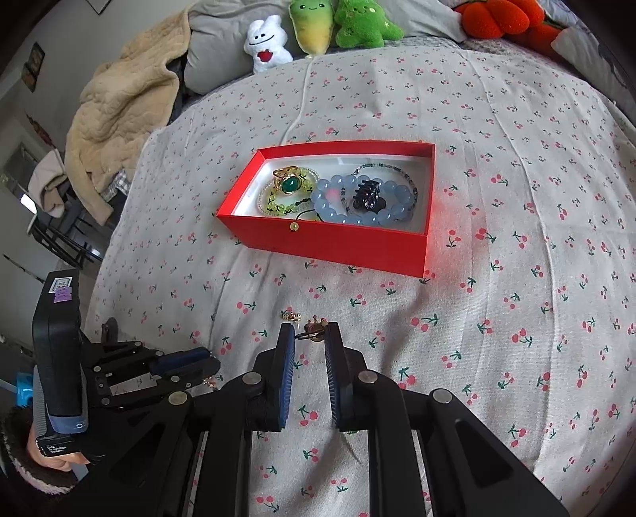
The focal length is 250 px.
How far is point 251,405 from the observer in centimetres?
6.9

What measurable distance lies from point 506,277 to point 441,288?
5.6cm

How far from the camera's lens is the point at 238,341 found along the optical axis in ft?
0.675

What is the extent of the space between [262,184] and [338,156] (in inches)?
3.27

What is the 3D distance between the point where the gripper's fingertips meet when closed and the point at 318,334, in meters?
0.005

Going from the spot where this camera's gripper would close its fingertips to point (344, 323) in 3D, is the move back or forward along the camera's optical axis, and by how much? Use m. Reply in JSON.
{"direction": "forward", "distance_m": 0.053}

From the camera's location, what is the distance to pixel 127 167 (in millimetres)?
657

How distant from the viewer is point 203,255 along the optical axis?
0.865 ft

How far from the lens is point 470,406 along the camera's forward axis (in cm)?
11.6

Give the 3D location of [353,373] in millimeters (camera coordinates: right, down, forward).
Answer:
(16, 38, 83)

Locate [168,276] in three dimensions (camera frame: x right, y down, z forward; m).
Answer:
(-0.182, 0.010, 0.275)

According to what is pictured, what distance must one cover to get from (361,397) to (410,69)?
16.93 inches

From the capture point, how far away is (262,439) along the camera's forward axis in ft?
0.493

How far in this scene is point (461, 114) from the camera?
229 millimetres

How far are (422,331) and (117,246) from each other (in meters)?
0.690

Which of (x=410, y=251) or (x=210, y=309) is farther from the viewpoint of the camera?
(x=210, y=309)

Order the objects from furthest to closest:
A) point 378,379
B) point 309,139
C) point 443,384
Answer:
point 309,139 → point 443,384 → point 378,379

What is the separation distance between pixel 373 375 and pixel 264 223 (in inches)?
5.71

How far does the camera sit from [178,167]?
438 mm

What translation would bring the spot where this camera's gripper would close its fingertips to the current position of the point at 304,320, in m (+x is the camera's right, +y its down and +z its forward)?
(-0.006, 0.005, 0.066)

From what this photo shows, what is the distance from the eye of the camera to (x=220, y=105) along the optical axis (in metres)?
0.422

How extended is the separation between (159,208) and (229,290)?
0.286 meters

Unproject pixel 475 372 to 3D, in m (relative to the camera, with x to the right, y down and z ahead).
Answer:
(0.110, 0.069, 0.126)

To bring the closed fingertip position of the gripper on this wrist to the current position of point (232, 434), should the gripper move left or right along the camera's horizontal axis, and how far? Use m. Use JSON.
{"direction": "left", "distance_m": 0.022}

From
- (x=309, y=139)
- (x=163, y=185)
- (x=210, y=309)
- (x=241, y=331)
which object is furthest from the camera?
(x=163, y=185)

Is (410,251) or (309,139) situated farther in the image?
(309,139)

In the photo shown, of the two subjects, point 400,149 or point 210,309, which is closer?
point 400,149
